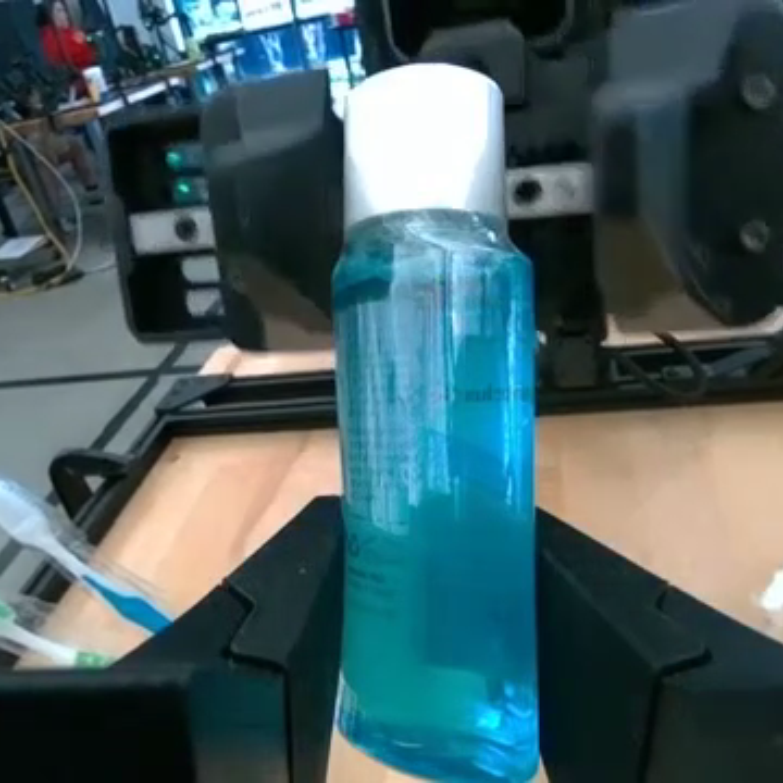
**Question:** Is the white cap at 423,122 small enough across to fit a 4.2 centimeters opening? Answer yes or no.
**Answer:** Yes.

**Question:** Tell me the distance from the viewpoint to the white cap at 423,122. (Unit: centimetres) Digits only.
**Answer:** 9.2

